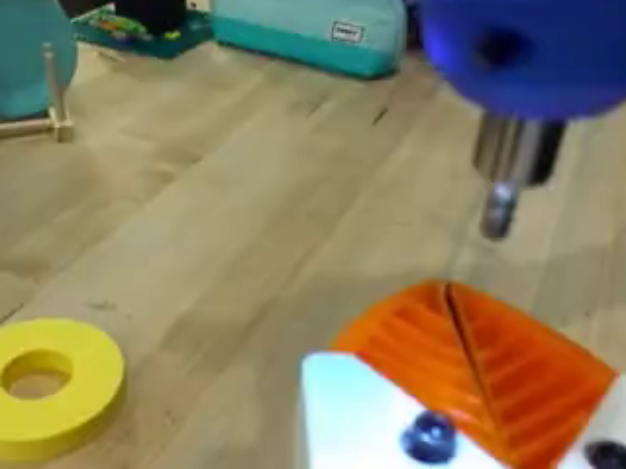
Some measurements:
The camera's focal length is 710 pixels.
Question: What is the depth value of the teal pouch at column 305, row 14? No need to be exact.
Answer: about 78 cm

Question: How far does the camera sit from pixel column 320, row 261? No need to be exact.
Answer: about 49 cm

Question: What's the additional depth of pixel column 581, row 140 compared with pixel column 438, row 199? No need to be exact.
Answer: about 11 cm

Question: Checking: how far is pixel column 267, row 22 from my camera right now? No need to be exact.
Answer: about 79 cm

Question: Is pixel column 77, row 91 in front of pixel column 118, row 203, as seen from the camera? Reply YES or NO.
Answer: NO

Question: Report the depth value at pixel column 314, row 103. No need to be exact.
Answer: about 71 cm

